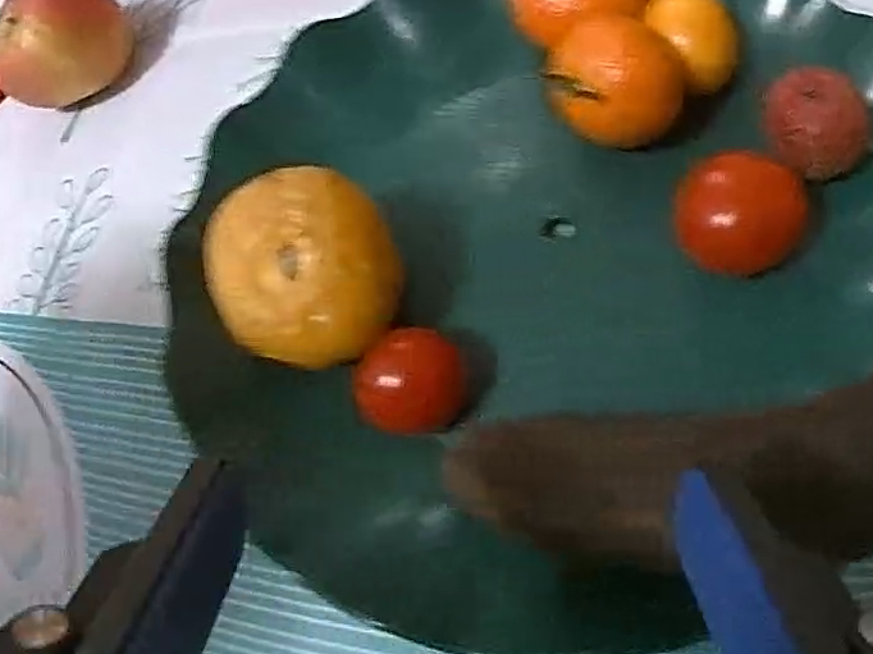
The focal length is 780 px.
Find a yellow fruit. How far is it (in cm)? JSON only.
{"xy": [297, 252], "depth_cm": 19.4}
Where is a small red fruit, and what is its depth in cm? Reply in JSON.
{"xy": [410, 374], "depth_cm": 19.4}
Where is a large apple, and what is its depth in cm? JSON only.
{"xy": [62, 39], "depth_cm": 29.9}
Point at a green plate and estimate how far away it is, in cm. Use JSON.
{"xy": [538, 252], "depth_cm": 22.7}
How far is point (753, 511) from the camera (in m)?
0.098
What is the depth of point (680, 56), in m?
0.226
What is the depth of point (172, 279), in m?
0.230
